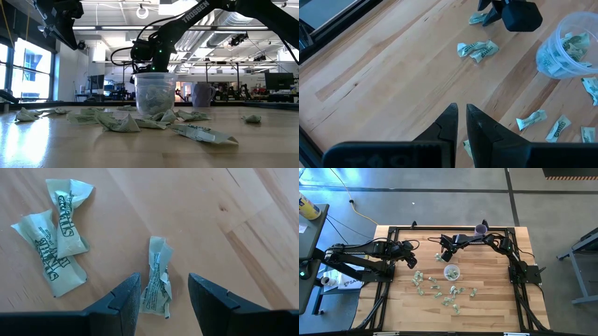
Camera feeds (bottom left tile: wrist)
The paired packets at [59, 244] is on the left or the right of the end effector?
Left
